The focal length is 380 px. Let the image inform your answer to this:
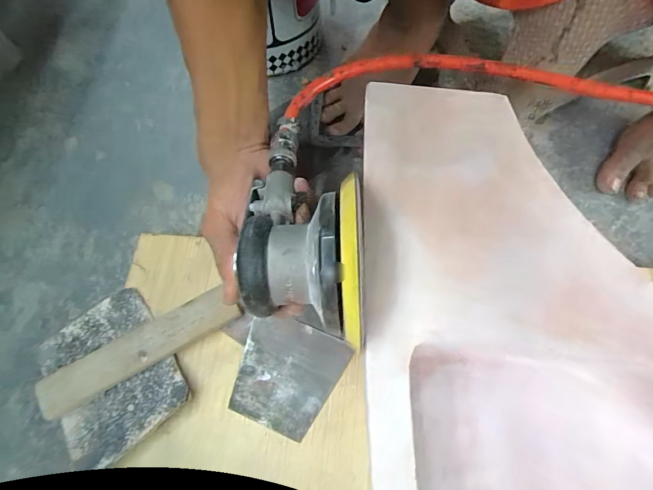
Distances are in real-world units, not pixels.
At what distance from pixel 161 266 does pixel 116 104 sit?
0.941 feet

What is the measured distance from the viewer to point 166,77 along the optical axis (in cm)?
56.1

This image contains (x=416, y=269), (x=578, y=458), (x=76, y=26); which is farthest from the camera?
(x=76, y=26)

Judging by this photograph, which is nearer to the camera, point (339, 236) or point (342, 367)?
point (339, 236)

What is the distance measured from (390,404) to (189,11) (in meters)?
0.321

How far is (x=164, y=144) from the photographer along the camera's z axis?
0.524 metres

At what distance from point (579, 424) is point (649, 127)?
0.338m

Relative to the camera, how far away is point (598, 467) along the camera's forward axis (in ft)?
0.895

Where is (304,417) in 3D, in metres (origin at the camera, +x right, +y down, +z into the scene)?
(-0.021, 0.160, 0.349)

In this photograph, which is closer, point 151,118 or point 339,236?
point 339,236

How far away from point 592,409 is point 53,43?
86.5cm

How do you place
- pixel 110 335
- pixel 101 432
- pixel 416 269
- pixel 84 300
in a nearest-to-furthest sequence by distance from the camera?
pixel 416 269, pixel 101 432, pixel 110 335, pixel 84 300

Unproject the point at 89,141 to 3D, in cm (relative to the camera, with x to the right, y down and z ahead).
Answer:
(-32.3, -14.1, 51.3)

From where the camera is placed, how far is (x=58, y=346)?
0.385 metres

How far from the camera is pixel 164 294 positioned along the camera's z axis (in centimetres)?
39.8

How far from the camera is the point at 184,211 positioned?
48.4 cm

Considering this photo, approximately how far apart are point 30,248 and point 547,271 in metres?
0.569

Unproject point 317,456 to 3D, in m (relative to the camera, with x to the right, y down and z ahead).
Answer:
(-0.008, 0.190, 0.339)

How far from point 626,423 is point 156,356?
39.3cm

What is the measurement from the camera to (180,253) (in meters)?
0.414

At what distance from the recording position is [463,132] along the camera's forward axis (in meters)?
0.281

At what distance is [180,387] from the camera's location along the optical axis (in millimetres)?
352

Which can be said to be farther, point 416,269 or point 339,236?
point 416,269
